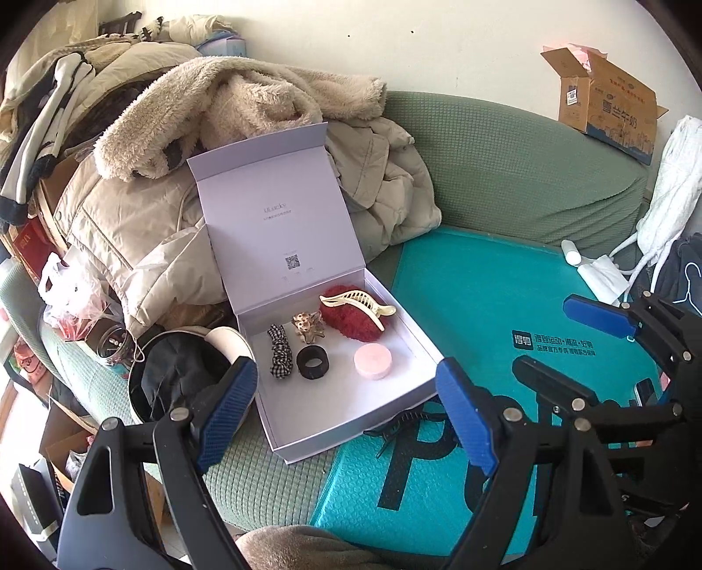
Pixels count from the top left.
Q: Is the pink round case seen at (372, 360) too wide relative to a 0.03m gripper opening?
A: Yes.
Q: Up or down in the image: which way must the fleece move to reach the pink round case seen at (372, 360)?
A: Down.
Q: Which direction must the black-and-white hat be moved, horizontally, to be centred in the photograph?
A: Right.
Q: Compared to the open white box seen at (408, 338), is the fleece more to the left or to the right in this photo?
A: Left.
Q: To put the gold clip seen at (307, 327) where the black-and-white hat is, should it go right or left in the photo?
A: Left.
